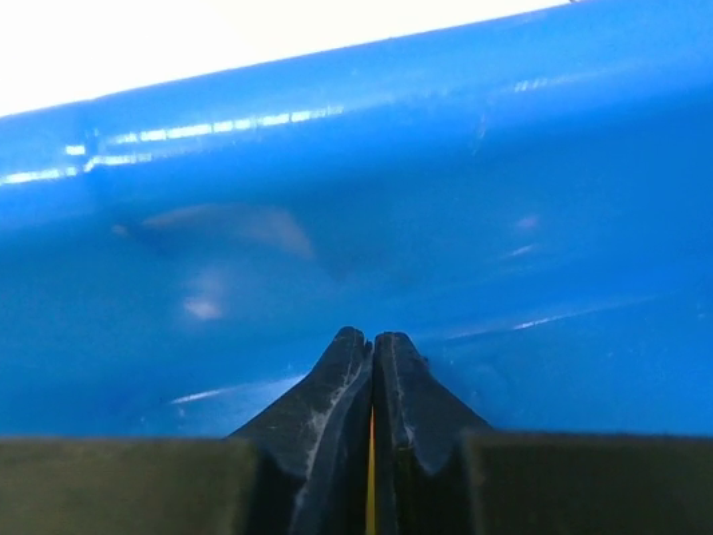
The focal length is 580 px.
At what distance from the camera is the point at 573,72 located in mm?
71

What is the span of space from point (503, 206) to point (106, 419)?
0.143 meters

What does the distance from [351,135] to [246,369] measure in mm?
118

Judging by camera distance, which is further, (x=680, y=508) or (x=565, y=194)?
(x=565, y=194)

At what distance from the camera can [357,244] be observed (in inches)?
4.05

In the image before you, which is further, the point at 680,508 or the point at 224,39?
the point at 224,39

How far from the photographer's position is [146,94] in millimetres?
75

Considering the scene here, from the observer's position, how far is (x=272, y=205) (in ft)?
0.271

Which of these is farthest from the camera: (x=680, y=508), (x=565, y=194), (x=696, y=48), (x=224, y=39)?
(x=224, y=39)

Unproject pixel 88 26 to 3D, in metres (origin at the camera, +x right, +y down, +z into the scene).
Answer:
(-0.097, -0.088, 0.214)

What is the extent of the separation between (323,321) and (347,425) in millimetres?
59

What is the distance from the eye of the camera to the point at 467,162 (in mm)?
80

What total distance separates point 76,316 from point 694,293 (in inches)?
6.97

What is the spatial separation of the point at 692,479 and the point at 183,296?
94 millimetres

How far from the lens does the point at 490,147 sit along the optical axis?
0.078m

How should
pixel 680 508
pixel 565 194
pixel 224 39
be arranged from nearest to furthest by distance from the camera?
pixel 680 508
pixel 565 194
pixel 224 39

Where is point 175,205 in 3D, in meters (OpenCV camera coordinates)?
(-0.024, -0.008, 0.079)

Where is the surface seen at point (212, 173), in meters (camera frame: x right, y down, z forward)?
(-0.019, -0.012, 0.075)

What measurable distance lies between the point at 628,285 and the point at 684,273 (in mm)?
18

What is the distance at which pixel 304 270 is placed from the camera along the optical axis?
0.111 meters

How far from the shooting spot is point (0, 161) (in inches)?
2.90

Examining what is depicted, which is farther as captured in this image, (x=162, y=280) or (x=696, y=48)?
(x=162, y=280)

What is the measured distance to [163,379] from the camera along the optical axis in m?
0.168
